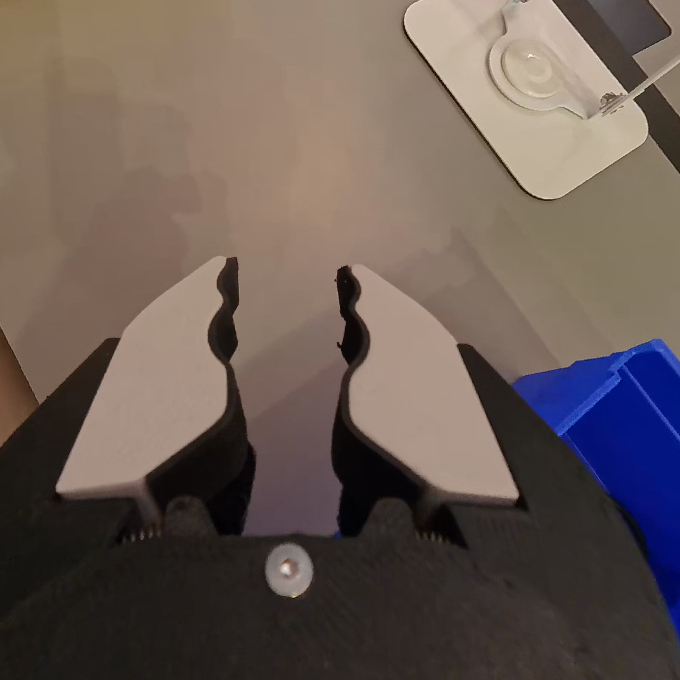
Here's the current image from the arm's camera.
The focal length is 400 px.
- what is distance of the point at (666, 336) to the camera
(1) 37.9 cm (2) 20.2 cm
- (1) 37.9 cm
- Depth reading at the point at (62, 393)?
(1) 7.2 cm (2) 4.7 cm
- (1) 7.2 cm
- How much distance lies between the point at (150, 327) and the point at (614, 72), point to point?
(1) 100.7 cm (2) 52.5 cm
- (2) 52.5 cm
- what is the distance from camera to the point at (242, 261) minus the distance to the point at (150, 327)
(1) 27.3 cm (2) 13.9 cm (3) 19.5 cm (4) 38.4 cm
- (3) 19.5 cm
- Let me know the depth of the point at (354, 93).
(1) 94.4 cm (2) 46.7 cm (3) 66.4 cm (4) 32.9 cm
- (4) 32.9 cm
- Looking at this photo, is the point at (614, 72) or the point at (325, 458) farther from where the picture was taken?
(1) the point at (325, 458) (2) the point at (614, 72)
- (2) the point at (614, 72)
